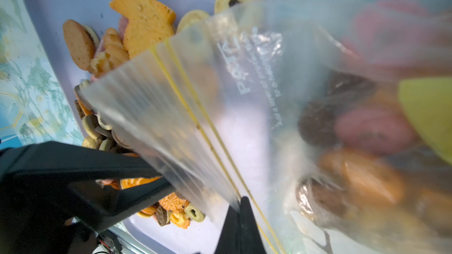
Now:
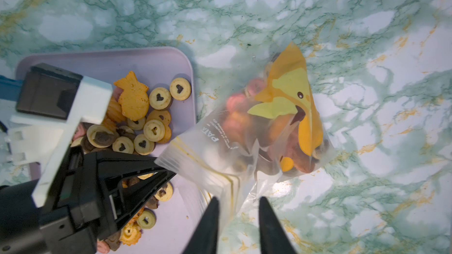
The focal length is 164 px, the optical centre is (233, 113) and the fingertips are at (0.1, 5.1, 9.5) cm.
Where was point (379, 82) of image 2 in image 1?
out of view
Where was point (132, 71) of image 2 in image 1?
out of view
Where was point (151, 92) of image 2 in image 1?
[180, 22]
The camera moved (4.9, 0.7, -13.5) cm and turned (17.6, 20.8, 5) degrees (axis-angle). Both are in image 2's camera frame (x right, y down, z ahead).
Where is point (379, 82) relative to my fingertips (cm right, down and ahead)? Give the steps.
Same point in image 1: out of view, so can't triangulate
Depth ≈ 22.8 cm
Right of the camera ≈ 20.3 cm
Down from the camera ≈ -4.0 cm
Offset = (right, down, depth) - fingertips = (20.3, -4.0, 22.8) - (0.1, 5.1, 9.5) = (20.2, -9.1, 13.3) cm
If I closed now, would that point be between the fingertips? no
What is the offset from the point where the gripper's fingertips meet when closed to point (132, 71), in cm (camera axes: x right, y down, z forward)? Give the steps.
Same point in image 1: out of view, so can't triangulate
Depth ≈ 22.2 cm
Right of the camera ≈ -13.9 cm
Down from the camera ≈ -5.4 cm
Offset = (right, down, depth) - fingertips = (-13.9, -5.4, 22.2) - (0.1, 5.1, 9.5) = (-14.0, -10.5, 12.7) cm
If I closed now, would that point be between the fingertips? no
